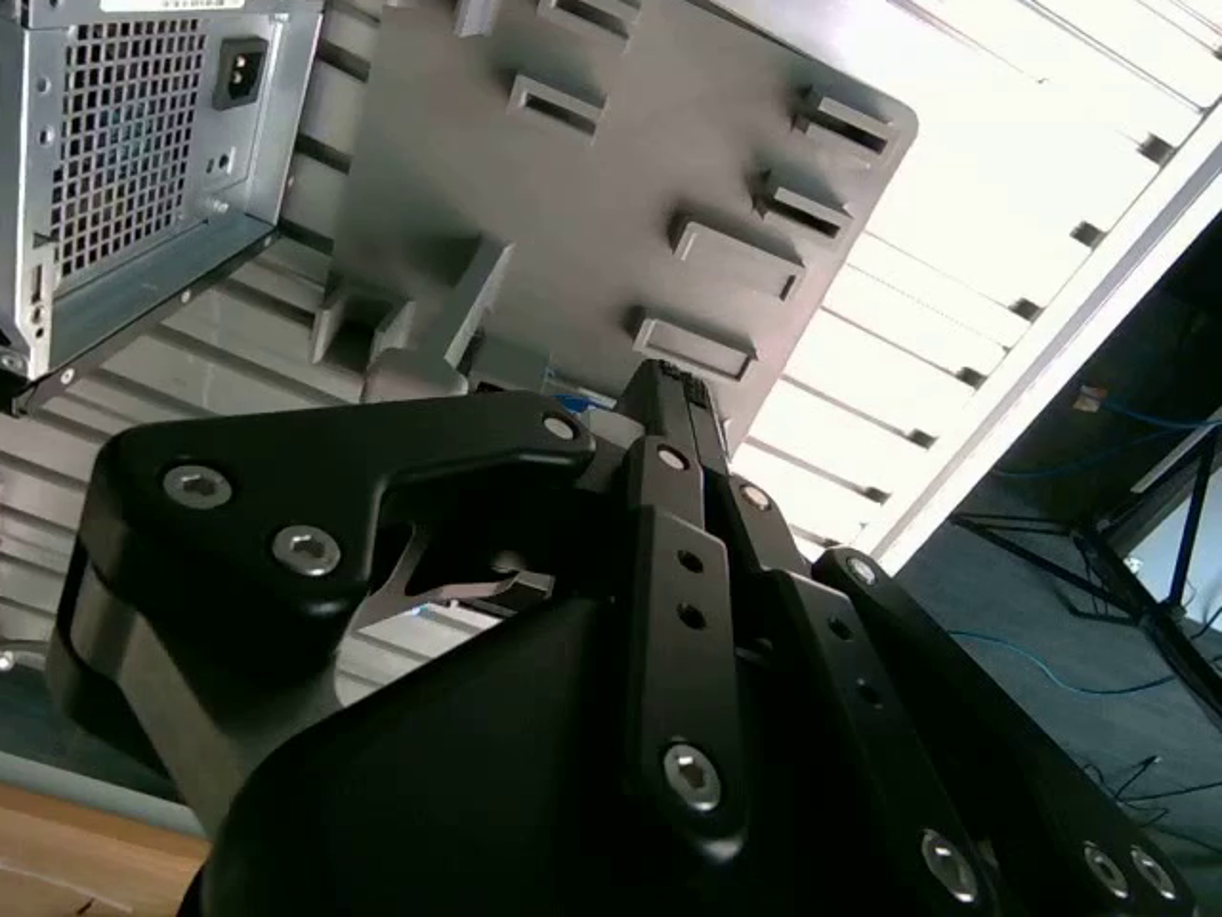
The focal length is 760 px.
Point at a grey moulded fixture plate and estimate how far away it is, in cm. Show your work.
Location: (673, 167)
Edges: (366, 91), (839, 267)
Size in the image = sqrt((839 - 366)**2 + (267 - 91)**2) = 505 px
Real size ~ 21.6 cm
Depth = focal length * real size / size in the image = 760 * 21.6 / 505 = 32.5 cm
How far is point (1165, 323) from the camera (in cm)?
115.3
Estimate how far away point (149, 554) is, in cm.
7.0
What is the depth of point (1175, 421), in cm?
121.3
